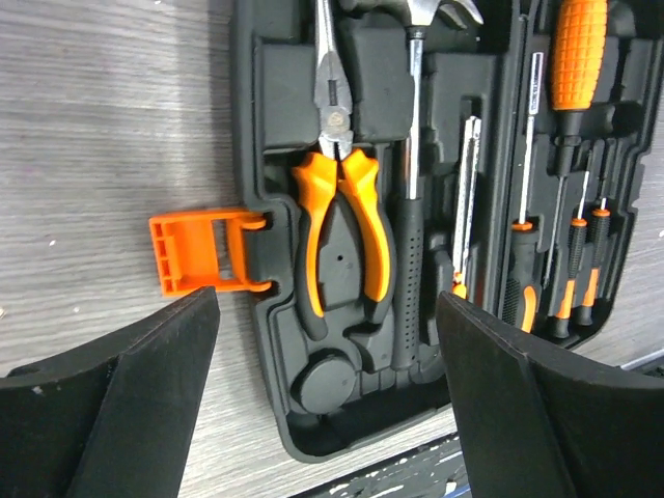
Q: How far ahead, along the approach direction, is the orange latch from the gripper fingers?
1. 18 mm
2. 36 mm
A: 2
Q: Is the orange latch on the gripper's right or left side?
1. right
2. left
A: 2
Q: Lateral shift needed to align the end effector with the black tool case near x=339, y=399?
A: right: 6 mm
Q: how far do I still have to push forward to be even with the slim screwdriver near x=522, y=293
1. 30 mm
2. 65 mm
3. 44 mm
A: 2
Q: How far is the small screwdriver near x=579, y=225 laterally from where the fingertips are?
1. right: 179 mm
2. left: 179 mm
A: 1
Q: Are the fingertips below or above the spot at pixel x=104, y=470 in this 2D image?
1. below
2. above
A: 2
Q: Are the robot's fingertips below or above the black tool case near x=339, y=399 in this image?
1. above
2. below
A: 1
